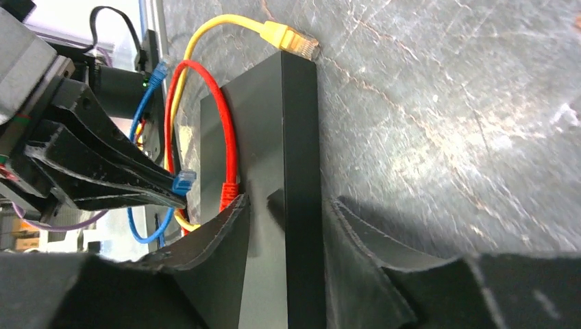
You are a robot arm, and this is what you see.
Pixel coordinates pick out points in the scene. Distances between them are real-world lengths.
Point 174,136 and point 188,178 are 13 cm apart.
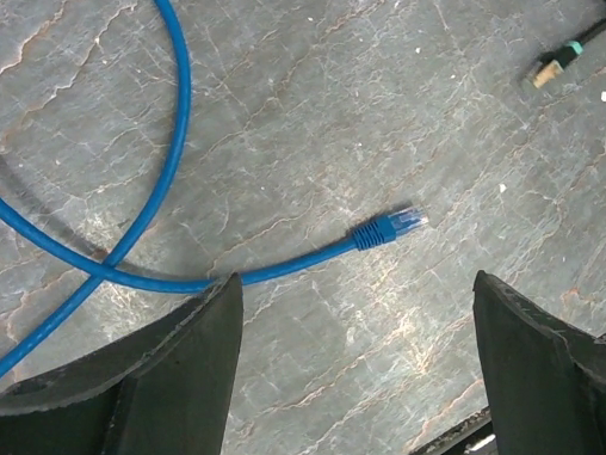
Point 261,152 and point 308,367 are 12 cm apart.
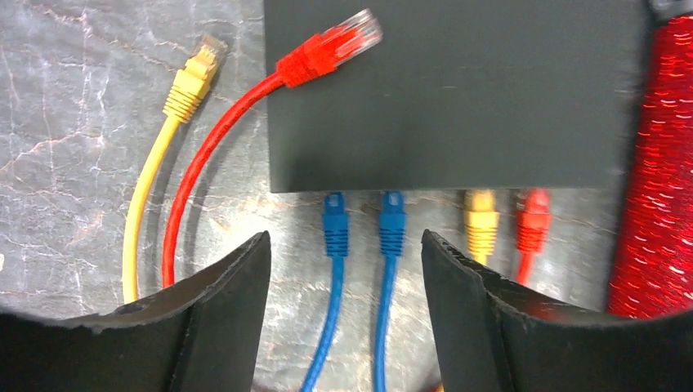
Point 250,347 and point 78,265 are 13 cm apart.
